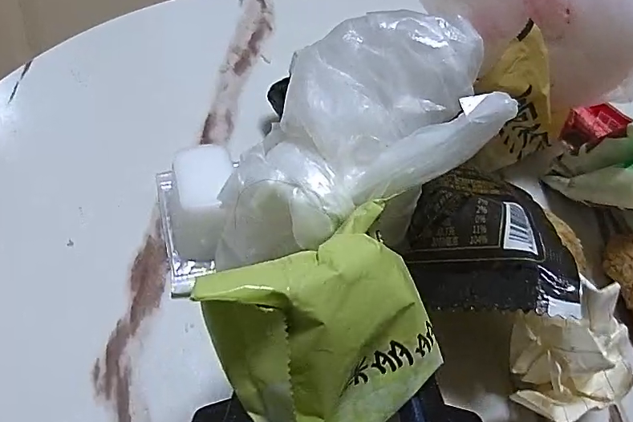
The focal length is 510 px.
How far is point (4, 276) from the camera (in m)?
0.160
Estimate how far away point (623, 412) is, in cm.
16.2
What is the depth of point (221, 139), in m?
0.216
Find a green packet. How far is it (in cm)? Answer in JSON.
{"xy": [321, 338], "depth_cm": 8.8}
